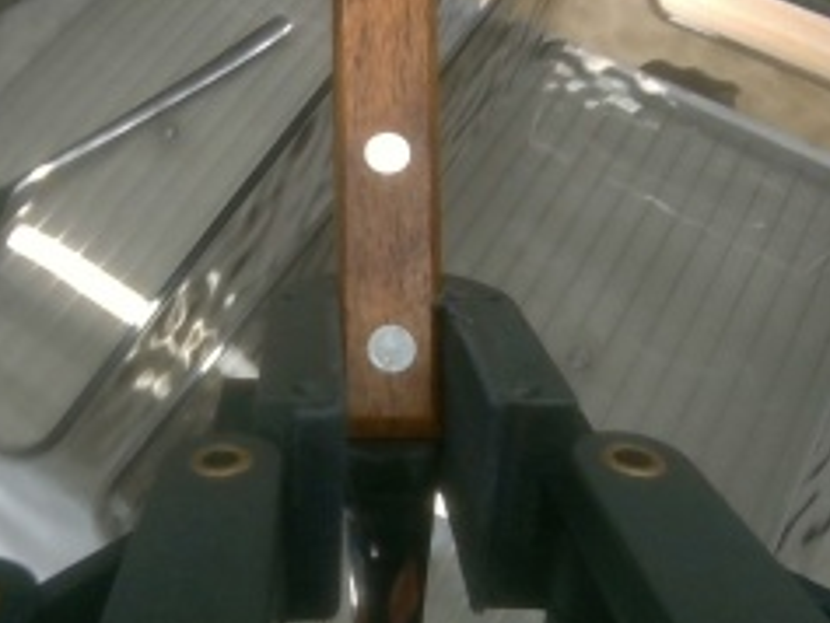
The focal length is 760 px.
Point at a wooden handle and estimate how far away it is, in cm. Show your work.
Location: (376, 204)
Opposite edges: (339, 151), (437, 149)
Span in the image = sqrt((437 - 339)^2 + (151 - 149)^2) = 98 px
Actual span ≈ 1.1 cm
Distance from the camera = focal length * actual span / span in the image = 760 * 1.1 / 98 = 8.5 cm
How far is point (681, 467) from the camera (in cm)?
6.6
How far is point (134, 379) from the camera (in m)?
0.19
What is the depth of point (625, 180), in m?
0.29
